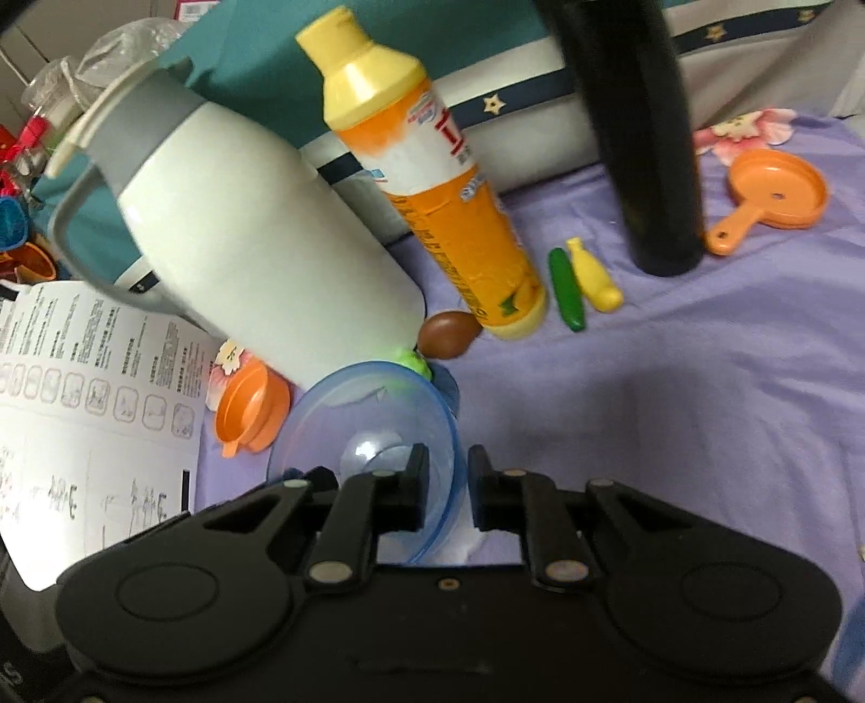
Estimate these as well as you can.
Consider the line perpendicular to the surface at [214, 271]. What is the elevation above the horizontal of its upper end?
3°.
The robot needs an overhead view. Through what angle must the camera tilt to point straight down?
44°.
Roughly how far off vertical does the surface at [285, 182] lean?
3°.
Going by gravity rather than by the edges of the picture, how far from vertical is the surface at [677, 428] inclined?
90°.
